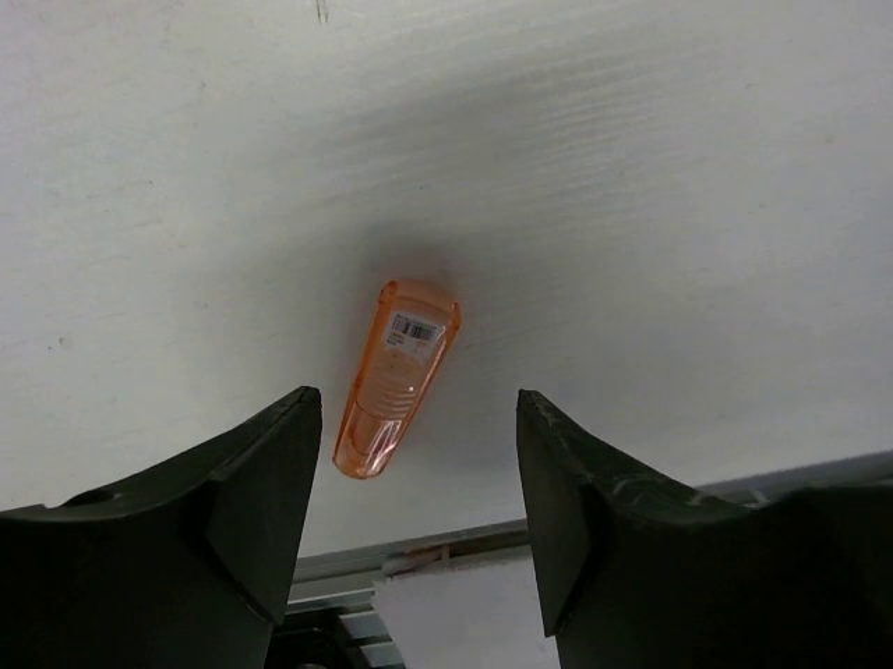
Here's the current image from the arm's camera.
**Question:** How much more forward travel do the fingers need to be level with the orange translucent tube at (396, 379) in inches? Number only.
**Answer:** 0.9

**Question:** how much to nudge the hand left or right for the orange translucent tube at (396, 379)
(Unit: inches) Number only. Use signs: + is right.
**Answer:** -0.3

